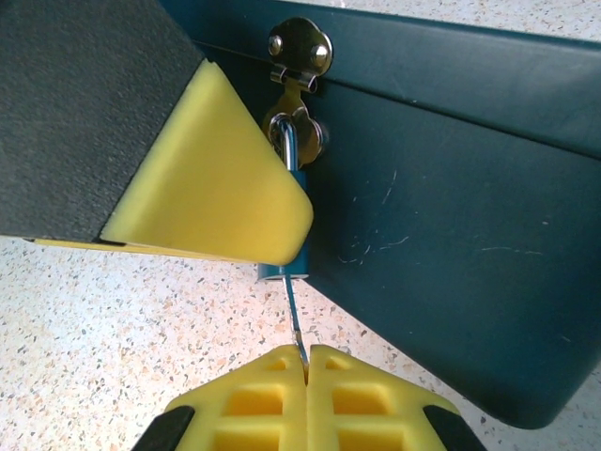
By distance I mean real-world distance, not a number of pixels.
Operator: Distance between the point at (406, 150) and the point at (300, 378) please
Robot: About 5.4 cm.
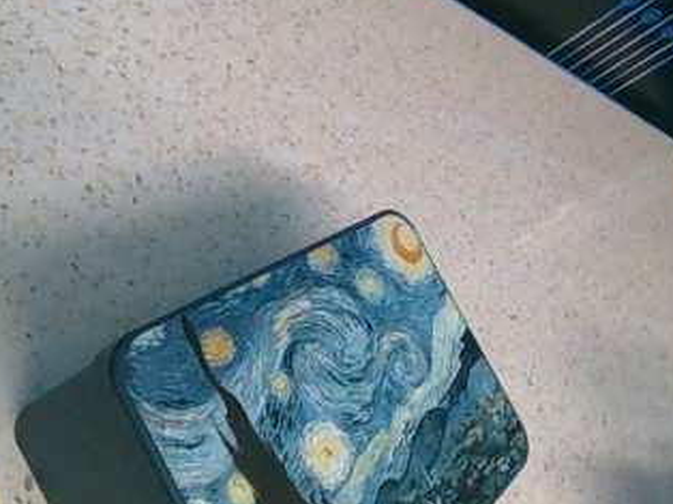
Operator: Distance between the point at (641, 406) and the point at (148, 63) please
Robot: About 43.2 cm.
